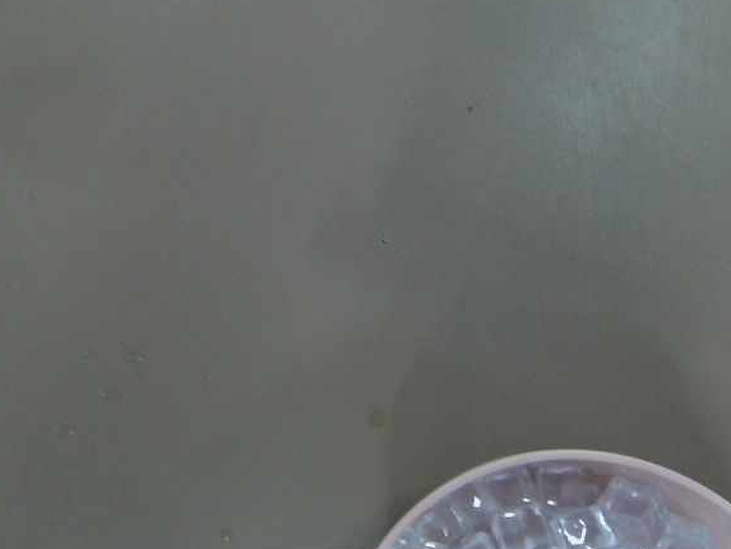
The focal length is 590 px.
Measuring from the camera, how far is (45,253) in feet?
1.213

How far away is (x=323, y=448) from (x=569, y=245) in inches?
7.32

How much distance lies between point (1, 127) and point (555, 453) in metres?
0.384

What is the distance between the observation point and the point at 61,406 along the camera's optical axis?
1.178 ft

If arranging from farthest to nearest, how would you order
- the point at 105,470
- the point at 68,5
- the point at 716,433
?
the point at 68,5
the point at 105,470
the point at 716,433

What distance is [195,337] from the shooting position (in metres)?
0.357

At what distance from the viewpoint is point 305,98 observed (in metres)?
0.367

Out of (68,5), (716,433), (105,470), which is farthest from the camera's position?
(68,5)

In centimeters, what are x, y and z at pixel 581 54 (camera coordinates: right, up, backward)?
(13.0, 13.3, -35.7)

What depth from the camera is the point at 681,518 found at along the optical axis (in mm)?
267

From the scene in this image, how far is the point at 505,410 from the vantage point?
33.9cm

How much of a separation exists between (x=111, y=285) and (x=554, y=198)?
27.4 centimetres

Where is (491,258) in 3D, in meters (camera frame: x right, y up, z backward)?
(0.074, 0.009, -0.348)

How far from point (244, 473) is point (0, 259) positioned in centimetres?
20.6

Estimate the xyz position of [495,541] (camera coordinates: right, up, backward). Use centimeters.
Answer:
(6.0, -12.4, -27.7)

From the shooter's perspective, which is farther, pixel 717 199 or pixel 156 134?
pixel 156 134

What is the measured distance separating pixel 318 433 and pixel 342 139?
17.7 centimetres

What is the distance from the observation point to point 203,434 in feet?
1.151

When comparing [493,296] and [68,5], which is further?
[68,5]

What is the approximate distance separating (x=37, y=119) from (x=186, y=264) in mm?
142

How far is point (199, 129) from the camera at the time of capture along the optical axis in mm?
370

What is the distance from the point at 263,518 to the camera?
343 mm

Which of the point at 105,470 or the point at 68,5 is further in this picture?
the point at 68,5
